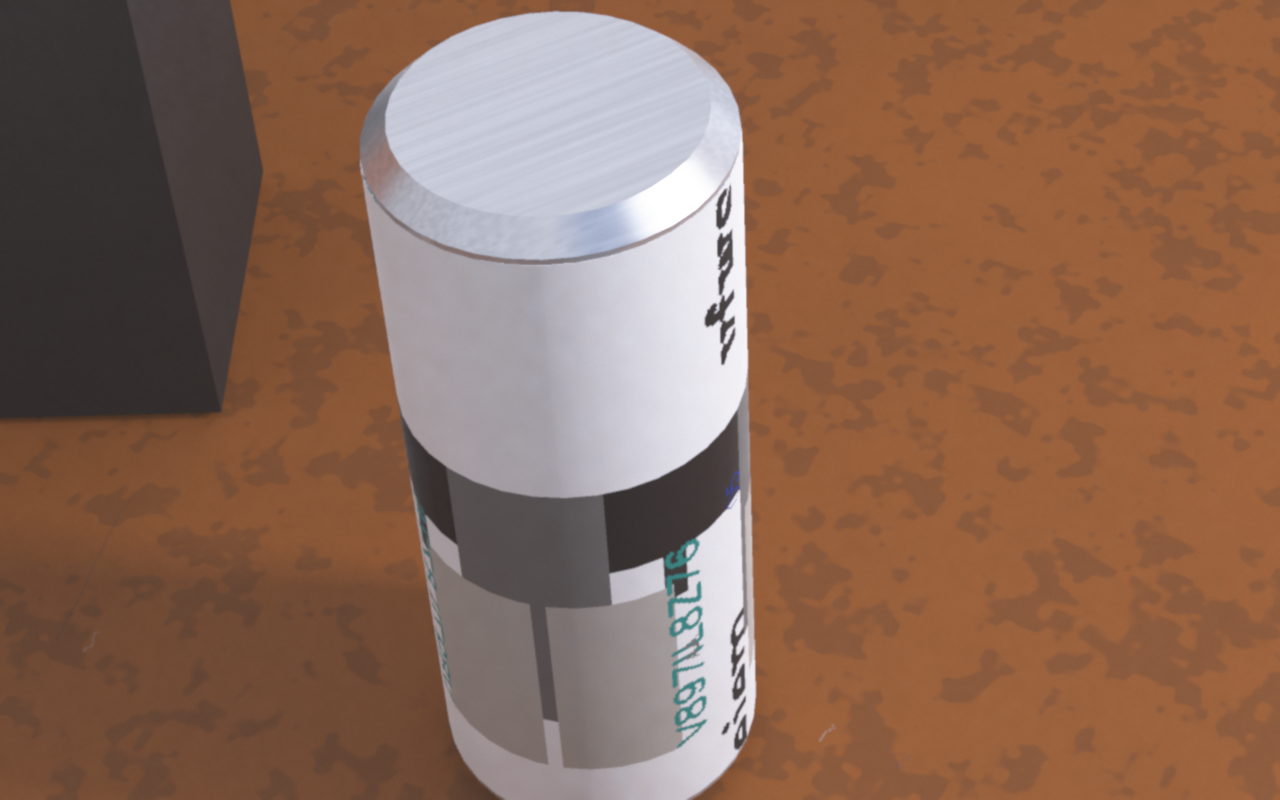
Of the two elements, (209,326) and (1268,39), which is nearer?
(209,326)

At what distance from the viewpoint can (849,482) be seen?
1.588ft

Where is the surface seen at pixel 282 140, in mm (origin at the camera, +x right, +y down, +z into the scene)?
(-79, -57, 565)

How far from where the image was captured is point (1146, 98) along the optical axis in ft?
1.841

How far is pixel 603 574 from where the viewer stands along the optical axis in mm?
382

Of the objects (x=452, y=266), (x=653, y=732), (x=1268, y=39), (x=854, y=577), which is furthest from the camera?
(x=1268, y=39)

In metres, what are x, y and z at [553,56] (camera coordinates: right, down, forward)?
(-0.012, -0.048, 0.361)

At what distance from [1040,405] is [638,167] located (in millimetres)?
174

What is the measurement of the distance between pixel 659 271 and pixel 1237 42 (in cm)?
27.1

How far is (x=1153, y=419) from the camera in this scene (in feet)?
1.614

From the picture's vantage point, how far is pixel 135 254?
1.553 feet

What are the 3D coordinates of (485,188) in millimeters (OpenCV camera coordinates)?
(-21, -28, 342)

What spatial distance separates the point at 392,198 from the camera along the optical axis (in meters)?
0.346

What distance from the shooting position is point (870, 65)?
57.4cm

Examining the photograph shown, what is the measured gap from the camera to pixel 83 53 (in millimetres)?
441

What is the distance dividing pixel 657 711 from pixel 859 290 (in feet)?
0.462

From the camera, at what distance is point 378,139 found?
352mm

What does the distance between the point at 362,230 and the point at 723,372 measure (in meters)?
0.189

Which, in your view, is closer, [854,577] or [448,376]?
[448,376]

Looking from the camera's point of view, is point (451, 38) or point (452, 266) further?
point (451, 38)

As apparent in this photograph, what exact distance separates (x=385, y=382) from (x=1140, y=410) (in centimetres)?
14.8

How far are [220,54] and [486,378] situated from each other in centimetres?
18.1

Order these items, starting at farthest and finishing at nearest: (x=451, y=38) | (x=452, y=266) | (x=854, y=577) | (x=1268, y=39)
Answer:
(x=1268, y=39), (x=854, y=577), (x=451, y=38), (x=452, y=266)
